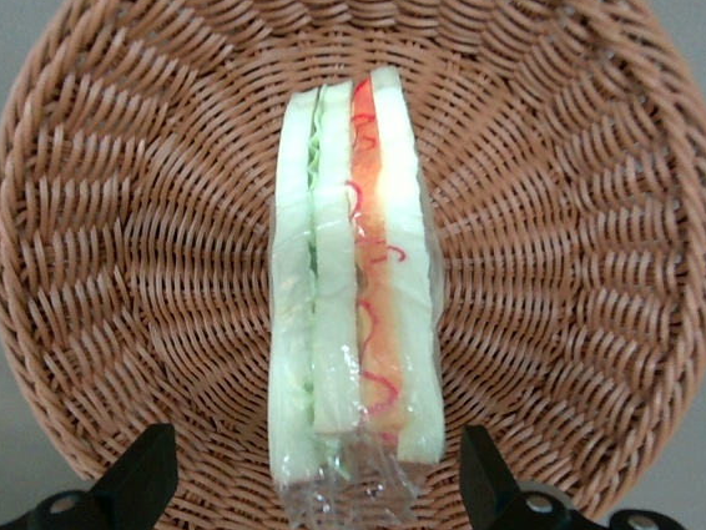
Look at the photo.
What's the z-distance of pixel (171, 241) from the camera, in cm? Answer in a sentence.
Relative to the camera, pixel (171, 241) sits at a depth of 23.4cm.
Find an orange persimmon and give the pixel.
The camera can't see the orange persimmon from here.
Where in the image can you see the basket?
(604, 223)
